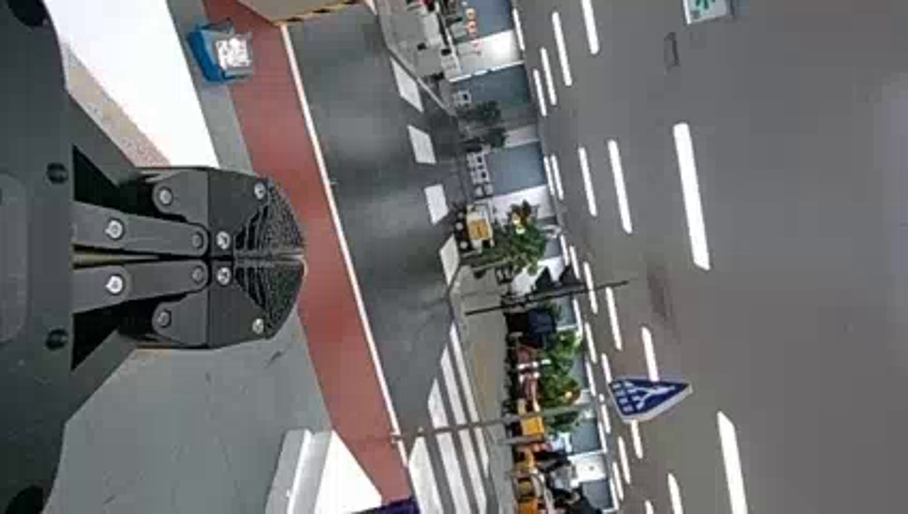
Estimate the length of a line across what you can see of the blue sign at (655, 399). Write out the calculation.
Actual size ≈ 41.0 cm
Edges: (613, 399), (682, 399)
Size in the image = 682 − 613 = 69 px
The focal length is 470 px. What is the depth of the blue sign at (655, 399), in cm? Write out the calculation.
Distance = focal length × actual size ÷ size in the image = 470 × 41.0 ÷ 69 = 279.3 cm
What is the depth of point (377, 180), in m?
4.50
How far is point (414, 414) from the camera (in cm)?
398.0
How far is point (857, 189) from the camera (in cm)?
212.9
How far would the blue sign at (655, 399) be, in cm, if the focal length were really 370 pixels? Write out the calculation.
Distance = focal length × actual size ÷ size in the image = 370 × 41.0 ÷ 69 = 219.9 cm
